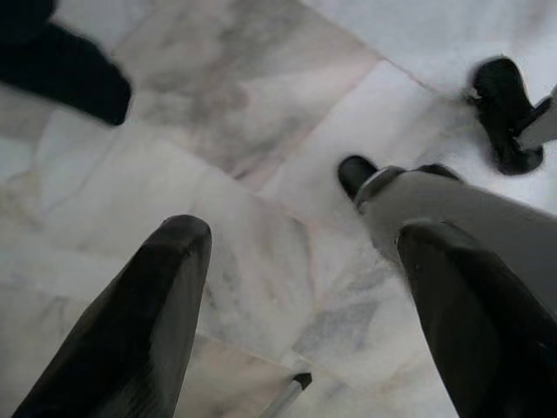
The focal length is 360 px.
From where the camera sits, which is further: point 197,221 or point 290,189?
point 290,189

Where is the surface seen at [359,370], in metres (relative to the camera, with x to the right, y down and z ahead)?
(0.150, 0.324, 0.698)

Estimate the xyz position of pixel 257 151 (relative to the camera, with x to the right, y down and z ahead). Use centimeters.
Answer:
(-4.7, -10.1, 62.5)

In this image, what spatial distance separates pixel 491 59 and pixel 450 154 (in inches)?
6.30

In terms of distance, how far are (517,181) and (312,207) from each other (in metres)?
0.354

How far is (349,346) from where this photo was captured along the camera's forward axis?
688 mm

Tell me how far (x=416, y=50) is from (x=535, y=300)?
0.603 metres

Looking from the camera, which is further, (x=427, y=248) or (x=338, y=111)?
(x=338, y=111)

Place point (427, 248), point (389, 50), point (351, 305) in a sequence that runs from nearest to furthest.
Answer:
point (427, 248) < point (389, 50) < point (351, 305)

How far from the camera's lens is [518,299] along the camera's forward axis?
6.2 cm

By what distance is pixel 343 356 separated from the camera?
0.694 meters

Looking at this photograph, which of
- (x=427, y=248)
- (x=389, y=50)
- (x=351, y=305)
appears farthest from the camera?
(x=351, y=305)

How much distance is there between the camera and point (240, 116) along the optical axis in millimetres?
615

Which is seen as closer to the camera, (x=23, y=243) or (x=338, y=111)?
(x=338, y=111)

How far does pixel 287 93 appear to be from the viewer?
600 millimetres

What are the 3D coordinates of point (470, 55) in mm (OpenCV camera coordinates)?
(302, -247, 566)

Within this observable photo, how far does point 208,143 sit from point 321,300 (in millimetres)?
362

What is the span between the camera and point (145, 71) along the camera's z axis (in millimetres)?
612

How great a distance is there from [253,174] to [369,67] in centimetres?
26.7

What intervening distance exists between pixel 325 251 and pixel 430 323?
0.570 m

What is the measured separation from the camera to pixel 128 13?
1.949ft

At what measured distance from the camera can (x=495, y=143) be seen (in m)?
0.569

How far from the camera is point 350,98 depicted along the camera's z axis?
593mm
